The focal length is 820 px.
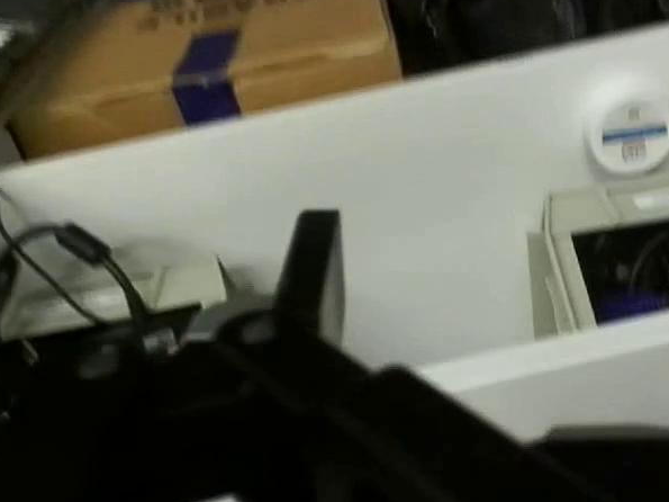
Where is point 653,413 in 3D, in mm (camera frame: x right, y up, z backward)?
(138, -71, -346)

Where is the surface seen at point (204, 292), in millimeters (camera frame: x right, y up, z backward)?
(-93, -29, -617)

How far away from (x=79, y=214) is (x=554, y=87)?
39.2 cm

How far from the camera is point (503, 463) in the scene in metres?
0.08

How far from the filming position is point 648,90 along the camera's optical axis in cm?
62.8

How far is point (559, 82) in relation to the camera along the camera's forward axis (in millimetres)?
630

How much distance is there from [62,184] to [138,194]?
0.06m

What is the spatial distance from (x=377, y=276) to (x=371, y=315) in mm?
40

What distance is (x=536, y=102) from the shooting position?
0.64 meters

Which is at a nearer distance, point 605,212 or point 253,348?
point 253,348

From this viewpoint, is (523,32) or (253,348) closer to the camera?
(253,348)

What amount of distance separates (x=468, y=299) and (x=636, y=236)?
17.0 centimetres

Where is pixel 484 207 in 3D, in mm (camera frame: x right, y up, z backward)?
(126, 36, -683)

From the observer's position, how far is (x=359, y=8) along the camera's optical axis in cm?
79.1

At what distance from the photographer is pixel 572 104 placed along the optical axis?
638 millimetres

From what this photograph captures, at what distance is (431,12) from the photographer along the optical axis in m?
0.78

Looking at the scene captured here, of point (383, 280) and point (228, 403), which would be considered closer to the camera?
point (228, 403)

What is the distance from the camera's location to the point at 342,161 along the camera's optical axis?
665mm

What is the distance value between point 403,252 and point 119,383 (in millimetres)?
603

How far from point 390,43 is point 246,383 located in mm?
639

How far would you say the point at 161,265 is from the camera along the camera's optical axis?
2.272ft
